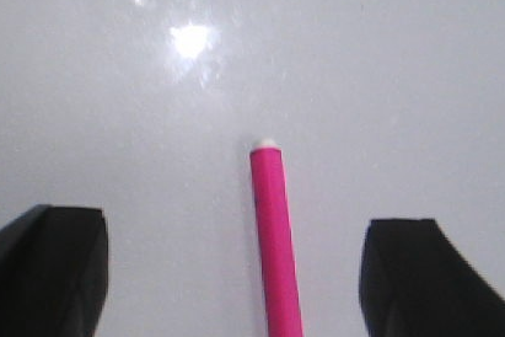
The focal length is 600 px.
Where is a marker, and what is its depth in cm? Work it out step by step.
Location: (281, 297)
Edge pixels: (264, 290), (296, 287)
Size in the image = sqrt((296 - 264)^2 + (290 - 287)^2) = 32 px
True size: about 1.5 cm
Distance from the camera = focal length * true size / size in the image = 600 * 1.5 / 32 = 28.1 cm
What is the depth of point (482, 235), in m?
0.298
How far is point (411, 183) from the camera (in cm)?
30.6
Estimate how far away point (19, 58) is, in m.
0.321
